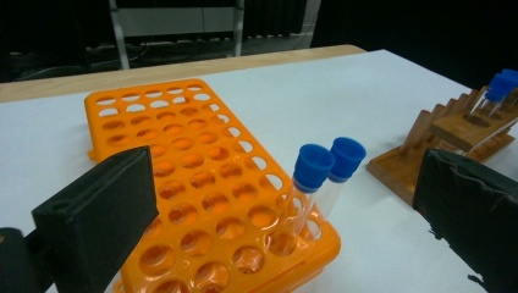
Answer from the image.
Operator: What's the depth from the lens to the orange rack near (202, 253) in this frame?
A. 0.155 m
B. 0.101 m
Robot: A. 0.155 m
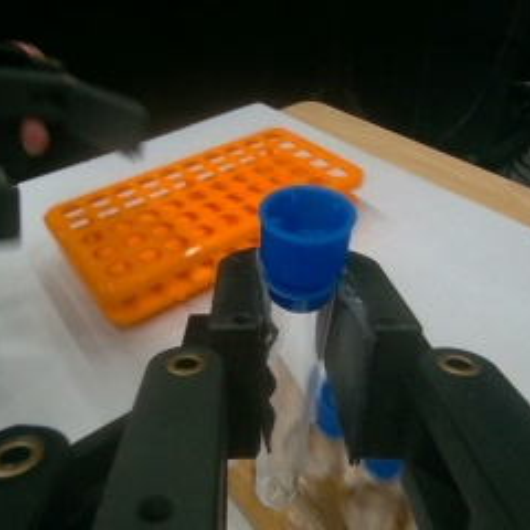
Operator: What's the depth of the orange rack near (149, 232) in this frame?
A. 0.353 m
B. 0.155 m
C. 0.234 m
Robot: A. 0.353 m
